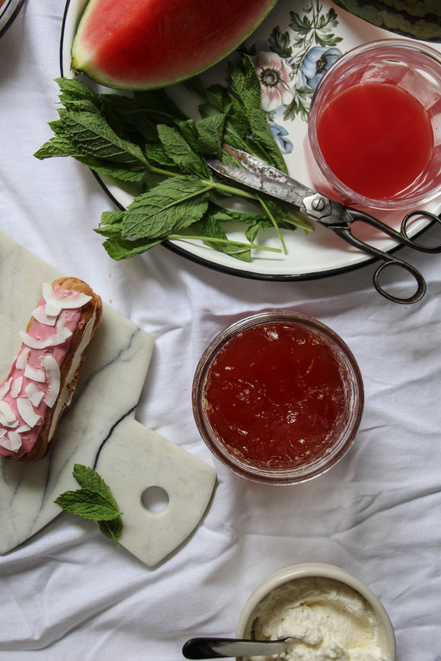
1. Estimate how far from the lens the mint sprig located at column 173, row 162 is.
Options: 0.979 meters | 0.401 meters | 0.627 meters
0.401 meters
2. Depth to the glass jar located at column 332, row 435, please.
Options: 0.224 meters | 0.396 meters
0.396 meters
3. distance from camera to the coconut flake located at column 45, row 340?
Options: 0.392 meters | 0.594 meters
0.392 meters
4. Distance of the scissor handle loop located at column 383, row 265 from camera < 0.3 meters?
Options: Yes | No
No
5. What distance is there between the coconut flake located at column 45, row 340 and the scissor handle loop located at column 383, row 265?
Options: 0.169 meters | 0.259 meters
0.169 meters
